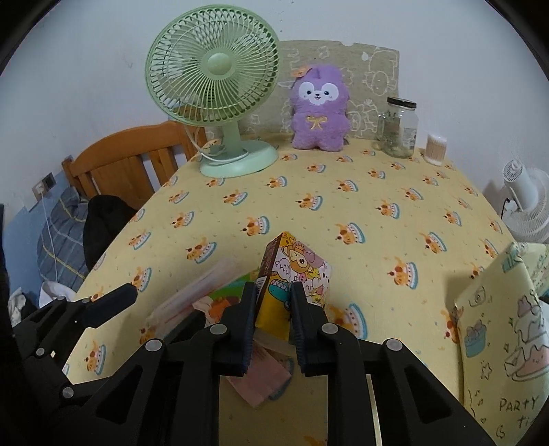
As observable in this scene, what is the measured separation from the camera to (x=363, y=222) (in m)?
0.257

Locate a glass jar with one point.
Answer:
(398, 127)

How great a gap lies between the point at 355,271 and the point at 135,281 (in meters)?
0.257

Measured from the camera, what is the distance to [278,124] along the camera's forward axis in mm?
533

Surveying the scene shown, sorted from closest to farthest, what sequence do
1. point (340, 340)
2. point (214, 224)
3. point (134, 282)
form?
point (340, 340) → point (134, 282) → point (214, 224)

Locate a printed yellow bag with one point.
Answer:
[497, 336]

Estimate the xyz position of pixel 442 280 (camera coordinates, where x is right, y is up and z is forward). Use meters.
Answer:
(0.188, -0.050, 0.175)

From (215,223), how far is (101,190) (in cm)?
94.3

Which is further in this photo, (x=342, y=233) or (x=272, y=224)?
(x=272, y=224)

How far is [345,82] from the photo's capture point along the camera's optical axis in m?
0.414

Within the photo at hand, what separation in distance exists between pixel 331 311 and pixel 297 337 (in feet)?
0.355

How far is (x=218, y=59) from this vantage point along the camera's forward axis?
8.36 inches

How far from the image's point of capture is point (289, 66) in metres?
0.412

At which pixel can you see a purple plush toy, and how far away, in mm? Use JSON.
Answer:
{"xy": [318, 109], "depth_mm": 394}

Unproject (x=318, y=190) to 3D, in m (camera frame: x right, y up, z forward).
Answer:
(0.073, 0.071, 0.324)

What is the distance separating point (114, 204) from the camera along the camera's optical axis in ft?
1.997

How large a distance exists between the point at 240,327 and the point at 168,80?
0.330 meters

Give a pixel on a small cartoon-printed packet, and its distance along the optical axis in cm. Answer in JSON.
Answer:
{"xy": [295, 274], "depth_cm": 13.3}

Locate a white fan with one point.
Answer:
(528, 206)

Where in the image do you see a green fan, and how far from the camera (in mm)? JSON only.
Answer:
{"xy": [219, 103], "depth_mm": 271}

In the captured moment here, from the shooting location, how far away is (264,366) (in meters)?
0.137

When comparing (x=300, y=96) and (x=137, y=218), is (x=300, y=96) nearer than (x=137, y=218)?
No

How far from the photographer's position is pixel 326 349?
71mm
